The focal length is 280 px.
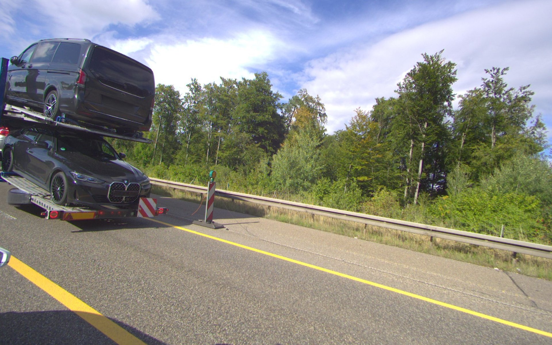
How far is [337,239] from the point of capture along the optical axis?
832cm

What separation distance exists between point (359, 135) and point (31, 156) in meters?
37.3

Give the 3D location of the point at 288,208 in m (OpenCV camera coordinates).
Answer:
(0.44, 1.05, 10.99)

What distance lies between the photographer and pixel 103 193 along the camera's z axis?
5.59m

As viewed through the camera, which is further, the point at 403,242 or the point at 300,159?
the point at 300,159

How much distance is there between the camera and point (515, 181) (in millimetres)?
19653

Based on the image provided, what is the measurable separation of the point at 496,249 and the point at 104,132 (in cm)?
1073

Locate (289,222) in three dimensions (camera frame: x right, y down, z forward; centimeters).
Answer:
(47, 151, 1039)

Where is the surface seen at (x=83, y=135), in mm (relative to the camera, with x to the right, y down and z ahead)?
(-4684, -1046, 6854)

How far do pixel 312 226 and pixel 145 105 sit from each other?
6.46 m

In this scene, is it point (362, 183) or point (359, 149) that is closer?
point (359, 149)

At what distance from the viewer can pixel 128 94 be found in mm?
6263

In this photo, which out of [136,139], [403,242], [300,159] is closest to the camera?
[136,139]

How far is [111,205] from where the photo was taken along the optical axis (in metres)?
5.75

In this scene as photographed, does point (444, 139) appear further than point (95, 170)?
Yes

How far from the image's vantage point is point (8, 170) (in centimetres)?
751

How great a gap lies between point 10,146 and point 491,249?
44.1 ft

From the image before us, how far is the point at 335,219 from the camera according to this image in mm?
11287

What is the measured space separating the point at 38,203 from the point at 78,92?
2.39 meters

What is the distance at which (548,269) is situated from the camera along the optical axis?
23.4ft

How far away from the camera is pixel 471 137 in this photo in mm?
53057

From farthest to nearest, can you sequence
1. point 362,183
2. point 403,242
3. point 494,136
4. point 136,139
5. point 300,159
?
point 494,136
point 362,183
point 300,159
point 403,242
point 136,139

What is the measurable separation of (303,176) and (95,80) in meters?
24.8
